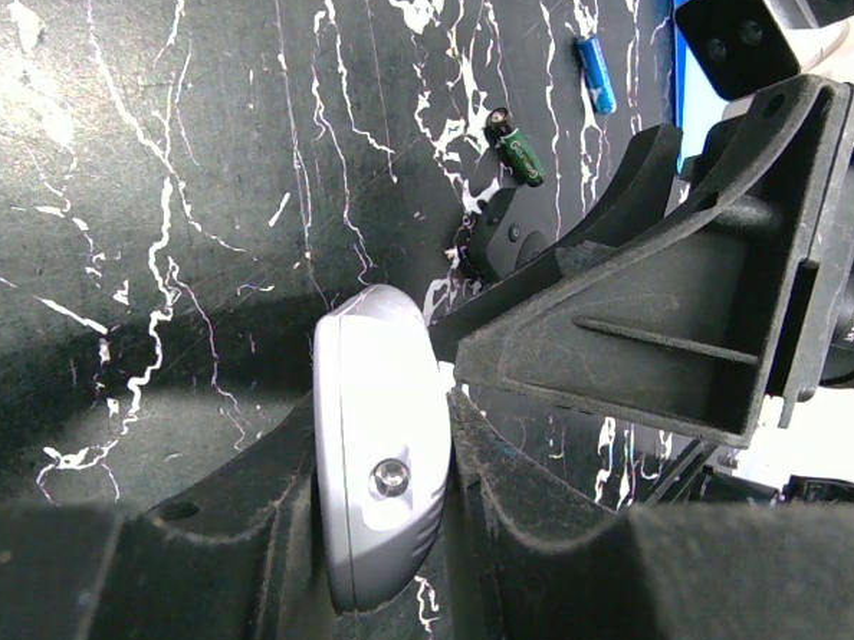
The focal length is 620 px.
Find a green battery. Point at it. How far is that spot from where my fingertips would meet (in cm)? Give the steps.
Where the fingertips would meet: at (391, 395), depth ≈ 14.9 cm
Green battery: at (516, 150), depth ≈ 26.8 cm
Ahead = object depth - fingertip depth = 26.8 - 14.9 = 11.9 cm
Right of the fingertips ≈ 5.2 cm
Down from the fingertips ≈ -9.1 cm
Distance = √(ahead² + right² + down²) = √(11.9² + 5.2² + (-9.1)²) = 15.9 cm
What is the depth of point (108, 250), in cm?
15.5
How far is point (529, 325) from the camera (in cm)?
17.2
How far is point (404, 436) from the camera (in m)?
0.09
